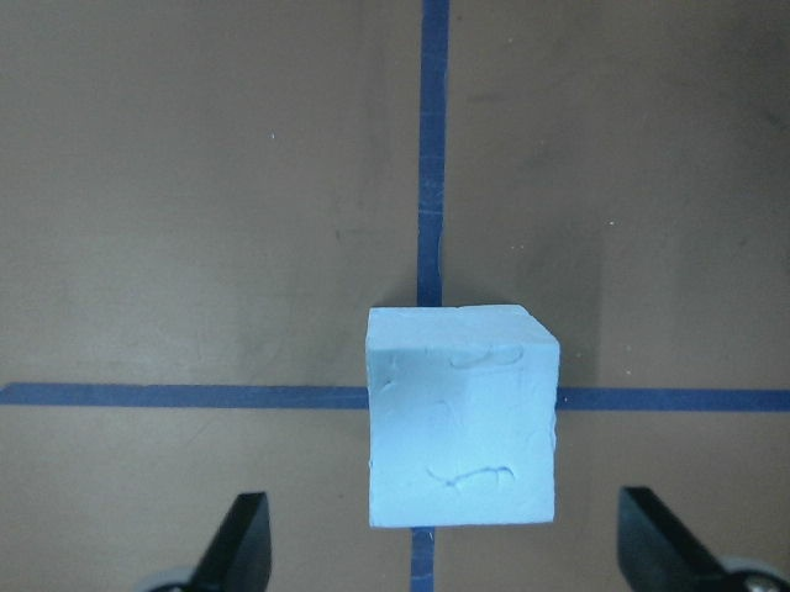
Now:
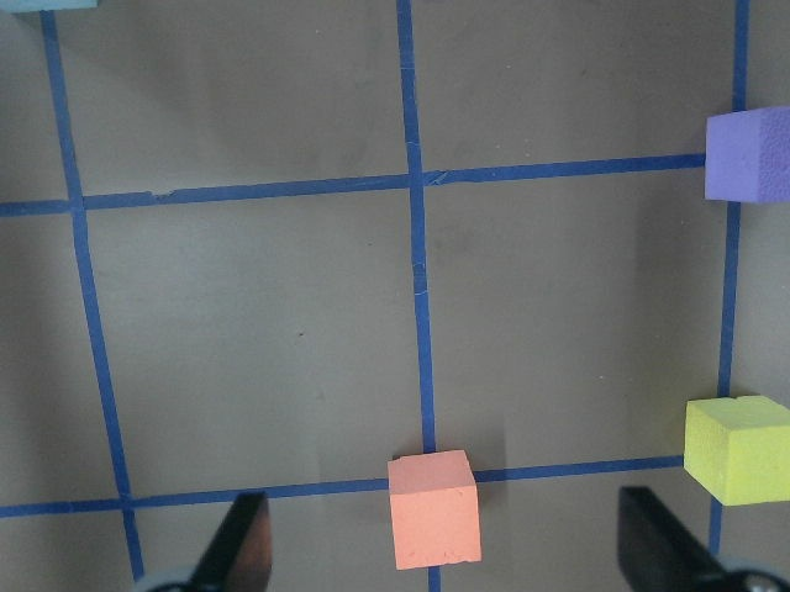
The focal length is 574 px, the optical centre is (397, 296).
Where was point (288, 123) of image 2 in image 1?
[214, 289]
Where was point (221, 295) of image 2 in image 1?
[88, 551]
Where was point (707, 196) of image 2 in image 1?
out of view
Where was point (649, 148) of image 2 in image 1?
out of view
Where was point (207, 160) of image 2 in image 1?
[71, 339]
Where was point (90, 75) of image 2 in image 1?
out of view
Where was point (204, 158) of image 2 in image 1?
[65, 335]
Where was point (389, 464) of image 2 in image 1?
out of view
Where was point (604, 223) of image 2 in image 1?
[743, 489]
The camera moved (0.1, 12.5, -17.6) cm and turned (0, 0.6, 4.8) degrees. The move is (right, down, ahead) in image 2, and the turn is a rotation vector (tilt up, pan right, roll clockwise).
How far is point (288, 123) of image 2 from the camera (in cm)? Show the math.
In image 1: (214, 289)
Lens distortion: small
Corrected for the turn = (214, 289) rotated by (0, -0.6, -4.8) degrees = (207, 305)
Shift in y = 305 − 123 = 182 px
Pixels from centre = 305 − 296 = 9 px
Depth = (focal length × move down − pixels from centre × move ahead) / shift = (574 × 12.5 − 9 × (-17.6)) / 182 = (7175 − (-158.4)) / 182 = 7333.4 / 182 = 40.3 cm
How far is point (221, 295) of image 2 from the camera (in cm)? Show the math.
In image 1: (88, 551)
Lens distortion: small
Corrected for the turn = (88, 551) rotated by (0, -0.6, -4.8) degrees = (103, 578)
Shift in y = 578 − 295 = 283 px
Pixels from centre = 578 − 296 = 282 px
Depth = (focal length × move down − pixels from centre × move ahead) / shift = (574 × 12.5 − 282 × (-17.6)) / 283 = (7175 − (-4963.2)) / 283 = 12138.2 / 283 = 42.9 cm
